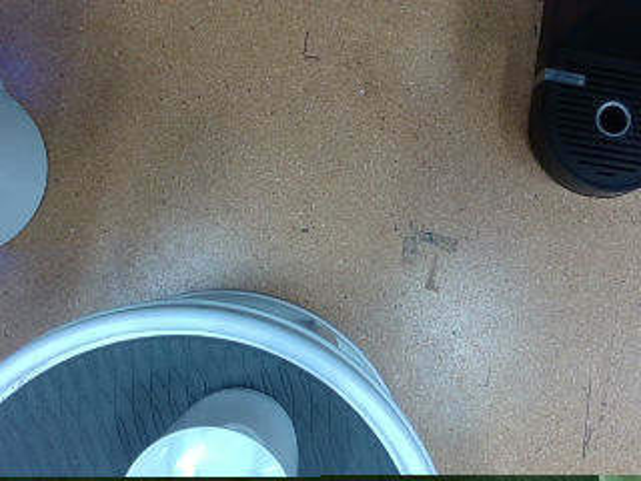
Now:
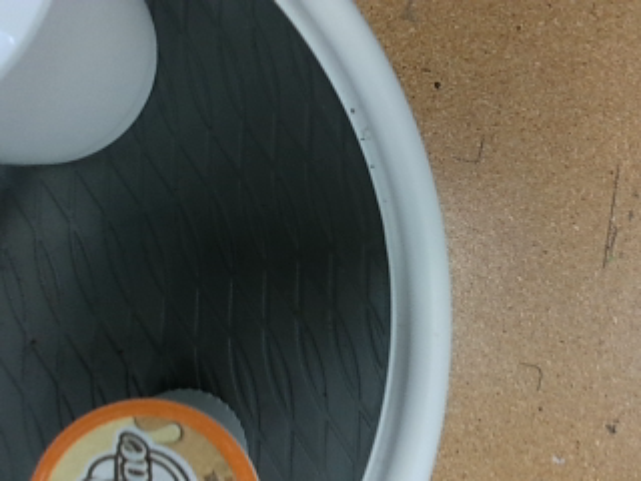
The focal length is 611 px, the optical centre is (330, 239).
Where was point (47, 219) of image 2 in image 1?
out of view
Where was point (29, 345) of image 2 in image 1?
out of view
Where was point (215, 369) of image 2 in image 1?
out of view
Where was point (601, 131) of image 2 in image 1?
[575, 358]
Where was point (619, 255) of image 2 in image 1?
[594, 449]
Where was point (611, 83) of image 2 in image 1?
[580, 323]
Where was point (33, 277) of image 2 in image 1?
out of view
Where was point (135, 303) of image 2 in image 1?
out of view
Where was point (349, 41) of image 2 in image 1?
[397, 442]
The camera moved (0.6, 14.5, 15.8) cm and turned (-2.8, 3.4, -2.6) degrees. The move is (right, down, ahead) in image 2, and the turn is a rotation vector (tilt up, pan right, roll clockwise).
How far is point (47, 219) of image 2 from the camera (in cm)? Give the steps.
Match in image 1: out of view, so can't triangulate
Depth by eye ~ 17.4 cm
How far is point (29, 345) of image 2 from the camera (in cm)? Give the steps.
Match in image 1: out of view, so can't triangulate
Depth by eye ~ 17.3 cm
